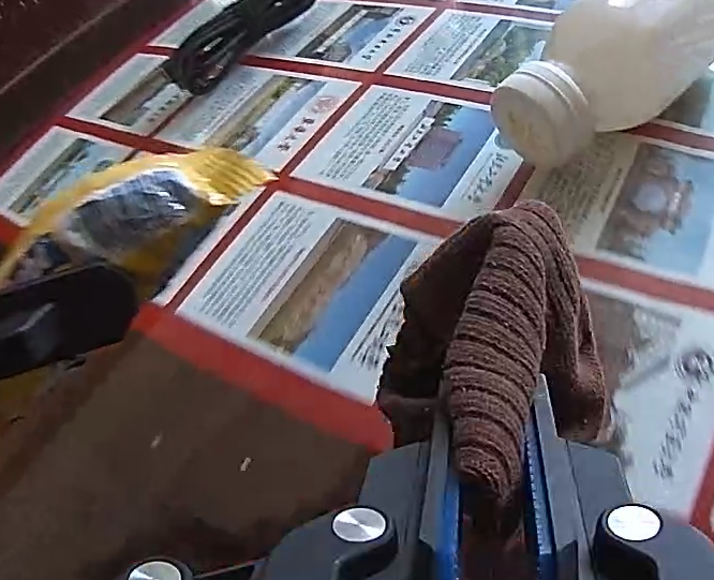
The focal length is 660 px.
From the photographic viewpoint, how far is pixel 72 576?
0.655 ft

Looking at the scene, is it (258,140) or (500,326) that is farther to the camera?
(258,140)

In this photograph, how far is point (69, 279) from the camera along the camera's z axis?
0.129 metres

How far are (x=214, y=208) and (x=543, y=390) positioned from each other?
0.250ft

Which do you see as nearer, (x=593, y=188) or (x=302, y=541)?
(x=302, y=541)

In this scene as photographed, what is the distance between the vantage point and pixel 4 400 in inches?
5.36

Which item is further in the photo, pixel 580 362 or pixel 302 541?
pixel 580 362

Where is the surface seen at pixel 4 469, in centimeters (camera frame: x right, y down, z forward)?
(-14.6, 7.4, 23.5)

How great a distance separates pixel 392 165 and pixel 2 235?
0.226 m

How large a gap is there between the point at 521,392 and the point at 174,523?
14.8 centimetres

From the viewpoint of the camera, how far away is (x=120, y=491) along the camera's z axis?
0.709 feet

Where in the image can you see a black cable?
(246, 25)

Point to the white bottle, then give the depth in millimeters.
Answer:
(621, 62), 227 millimeters

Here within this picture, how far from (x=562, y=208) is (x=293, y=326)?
11.1cm

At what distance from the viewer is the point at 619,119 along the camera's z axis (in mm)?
240

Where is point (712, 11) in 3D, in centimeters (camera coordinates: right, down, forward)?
(14.9, -11.9, 23.2)

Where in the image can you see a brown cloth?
(503, 330)

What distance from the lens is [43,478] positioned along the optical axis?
0.747ft

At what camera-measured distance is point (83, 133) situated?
14.86 inches

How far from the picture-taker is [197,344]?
0.248 meters
